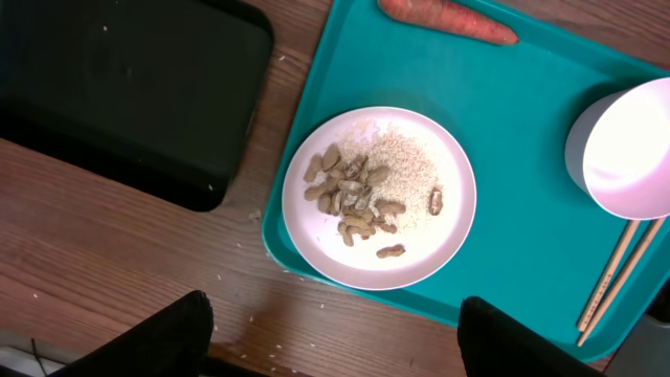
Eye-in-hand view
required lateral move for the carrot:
right
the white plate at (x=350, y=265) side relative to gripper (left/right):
right
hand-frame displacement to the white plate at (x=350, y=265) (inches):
right: 1, down: 6 and forward: 9
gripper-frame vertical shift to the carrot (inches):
up: 3
